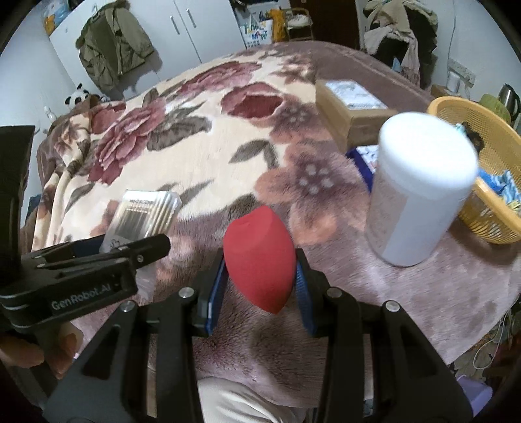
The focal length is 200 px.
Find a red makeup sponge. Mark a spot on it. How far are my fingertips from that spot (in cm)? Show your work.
Where the fingertips would meet: at (259, 263), depth ≈ 12.9 cm
Red makeup sponge: at (257, 244), depth ≈ 9.6 cm
Ahead = object depth − fingertip depth = 9.6 − 12.9 = -3.3 cm
Right of the fingertips ≈ -0.1 cm
Down from the fingertips ≈ -1.9 cm
Distance = √(ahead² + right² + down²) = √((-3.3)² + (-0.1)² + (-1.9)²) = 3.8 cm
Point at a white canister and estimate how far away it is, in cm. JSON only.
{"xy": [426, 175], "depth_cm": 10.0}
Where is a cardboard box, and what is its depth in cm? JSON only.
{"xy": [353, 115], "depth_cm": 25.0}
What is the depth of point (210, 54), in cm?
127.6
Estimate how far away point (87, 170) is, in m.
0.65
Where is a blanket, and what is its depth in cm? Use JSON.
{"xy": [232, 134], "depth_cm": 39.8}
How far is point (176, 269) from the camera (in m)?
0.28
